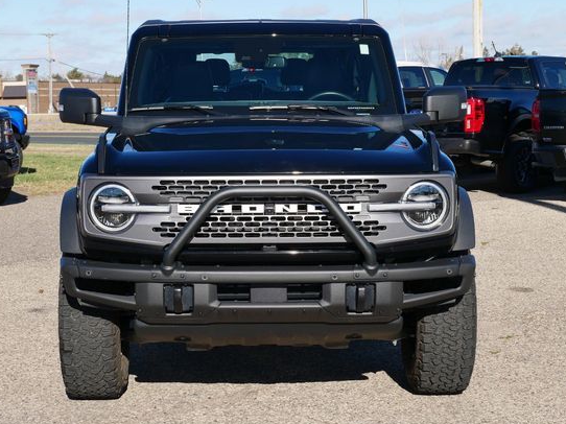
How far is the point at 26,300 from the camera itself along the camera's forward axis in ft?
26.0

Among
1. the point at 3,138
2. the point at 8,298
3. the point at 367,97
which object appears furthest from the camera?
the point at 3,138

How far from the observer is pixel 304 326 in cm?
477

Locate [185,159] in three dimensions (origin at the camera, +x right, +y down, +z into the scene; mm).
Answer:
(-436, -236, 4861)

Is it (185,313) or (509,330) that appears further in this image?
(509,330)

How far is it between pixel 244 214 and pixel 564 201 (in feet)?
34.4

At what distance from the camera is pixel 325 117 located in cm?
580

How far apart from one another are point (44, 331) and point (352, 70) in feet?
8.39

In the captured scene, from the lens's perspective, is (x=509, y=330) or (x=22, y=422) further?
(x=509, y=330)

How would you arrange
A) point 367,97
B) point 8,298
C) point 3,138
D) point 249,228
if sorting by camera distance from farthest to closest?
point 3,138, point 8,298, point 367,97, point 249,228

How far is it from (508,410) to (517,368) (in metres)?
0.82

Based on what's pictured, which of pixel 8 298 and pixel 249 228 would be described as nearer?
pixel 249 228

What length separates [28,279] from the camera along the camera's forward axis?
28.9ft

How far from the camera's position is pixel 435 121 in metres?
6.03

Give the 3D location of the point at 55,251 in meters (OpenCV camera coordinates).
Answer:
(-2.17, 0.37, 10.38)

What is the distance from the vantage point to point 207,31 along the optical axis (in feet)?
20.8

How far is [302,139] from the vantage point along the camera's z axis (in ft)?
17.1

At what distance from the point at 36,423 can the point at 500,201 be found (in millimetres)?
10427

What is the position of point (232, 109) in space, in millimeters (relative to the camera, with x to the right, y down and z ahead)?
(-277, -562, 5946)

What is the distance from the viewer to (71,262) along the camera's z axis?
4.81 metres

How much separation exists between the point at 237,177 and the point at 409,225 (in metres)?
0.78

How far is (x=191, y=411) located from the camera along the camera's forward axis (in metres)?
5.15

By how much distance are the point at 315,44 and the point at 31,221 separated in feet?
23.6
